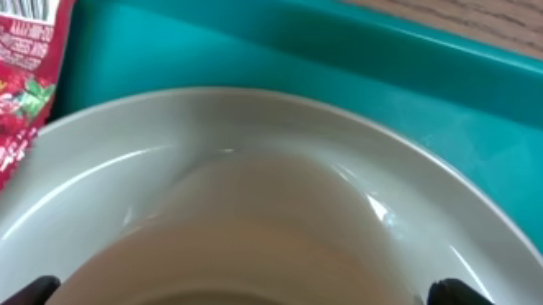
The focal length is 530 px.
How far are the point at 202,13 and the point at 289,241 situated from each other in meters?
0.096

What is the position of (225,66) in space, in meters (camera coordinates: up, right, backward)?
(0.025, -0.013, -0.149)

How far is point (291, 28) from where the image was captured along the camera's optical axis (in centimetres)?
14.0

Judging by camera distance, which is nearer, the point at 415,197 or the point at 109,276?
the point at 109,276

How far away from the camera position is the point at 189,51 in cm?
15.0

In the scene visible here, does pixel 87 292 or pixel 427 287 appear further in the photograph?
pixel 427 287

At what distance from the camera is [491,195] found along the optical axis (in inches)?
5.72

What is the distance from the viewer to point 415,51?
13.5cm

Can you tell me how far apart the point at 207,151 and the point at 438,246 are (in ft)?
0.208

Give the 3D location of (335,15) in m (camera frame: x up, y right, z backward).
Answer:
(0.034, 0.016, -0.132)

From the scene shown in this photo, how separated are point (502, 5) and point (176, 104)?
0.309 ft

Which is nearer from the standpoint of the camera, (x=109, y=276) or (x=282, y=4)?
(x=109, y=276)

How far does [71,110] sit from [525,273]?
0.414 ft

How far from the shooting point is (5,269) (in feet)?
0.478

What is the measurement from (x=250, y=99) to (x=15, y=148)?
58 mm

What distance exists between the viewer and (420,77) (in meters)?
0.141

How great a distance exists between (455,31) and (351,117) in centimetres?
4.6

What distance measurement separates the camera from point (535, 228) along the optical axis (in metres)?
0.144

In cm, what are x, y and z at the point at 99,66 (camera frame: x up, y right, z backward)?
(2.5, -5.0, -15.2)

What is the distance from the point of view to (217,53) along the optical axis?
0.149 metres

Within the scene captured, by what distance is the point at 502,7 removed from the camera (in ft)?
0.486
